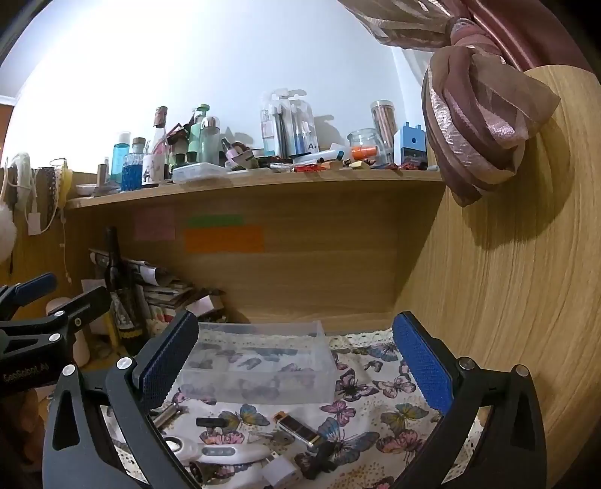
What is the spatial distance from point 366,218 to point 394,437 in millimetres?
439

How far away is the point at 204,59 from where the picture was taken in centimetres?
46.5

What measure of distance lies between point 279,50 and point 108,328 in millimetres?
842

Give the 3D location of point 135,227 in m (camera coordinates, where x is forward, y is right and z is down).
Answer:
(0.539, -0.448, -0.064)

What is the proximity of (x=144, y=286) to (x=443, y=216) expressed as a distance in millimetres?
617

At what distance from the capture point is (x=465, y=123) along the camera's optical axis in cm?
11.1

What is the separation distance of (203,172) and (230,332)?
13.27 inches

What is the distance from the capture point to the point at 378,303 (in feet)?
1.771

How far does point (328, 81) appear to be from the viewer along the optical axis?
471 mm

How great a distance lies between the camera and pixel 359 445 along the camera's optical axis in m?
0.211

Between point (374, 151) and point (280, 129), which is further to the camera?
point (280, 129)

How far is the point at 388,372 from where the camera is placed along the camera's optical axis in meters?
0.364

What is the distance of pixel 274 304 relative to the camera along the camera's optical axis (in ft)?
1.823

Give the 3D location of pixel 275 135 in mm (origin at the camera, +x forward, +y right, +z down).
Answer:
(449, -42, -240)

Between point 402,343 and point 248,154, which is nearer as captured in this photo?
point 402,343

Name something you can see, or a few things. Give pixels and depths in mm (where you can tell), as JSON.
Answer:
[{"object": "dark wine bottle", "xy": [120, 293], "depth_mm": 374}, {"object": "dark lighter", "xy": [299, 430], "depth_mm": 245}, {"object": "white plug", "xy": [280, 470]}, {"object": "clear plastic box", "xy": [259, 365]}, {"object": "butterfly-print cloth", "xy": [376, 384], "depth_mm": 337}, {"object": "wooden side wall", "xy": [507, 282]}]

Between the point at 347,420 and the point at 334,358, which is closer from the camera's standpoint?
the point at 347,420

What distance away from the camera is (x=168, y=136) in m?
0.424
